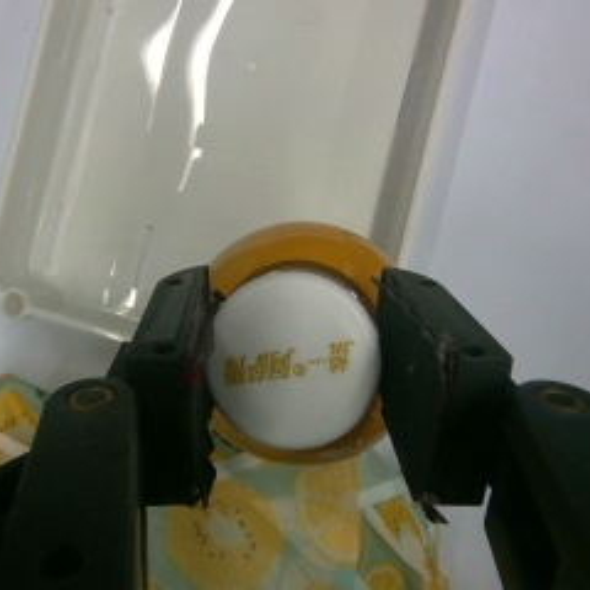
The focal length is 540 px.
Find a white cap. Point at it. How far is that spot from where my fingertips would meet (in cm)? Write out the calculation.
Where the fingertips would meet: at (291, 330), depth ~ 11.4 cm
White cap: at (293, 360), depth ~ 9.6 cm
Forward = object depth - fingertip depth = 9.6 - 11.4 = -1.8 cm
Right of the fingertips ~ -0.1 cm
Down from the fingertips ~ 0.4 cm
Total distance = sqrt(forward**2 + right**2 + down**2) = sqrt((-1.8)**2 + (-0.1)**2 + 0.4**2) = 1.8 cm
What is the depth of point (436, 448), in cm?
7.7
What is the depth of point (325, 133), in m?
0.285
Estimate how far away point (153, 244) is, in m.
0.297
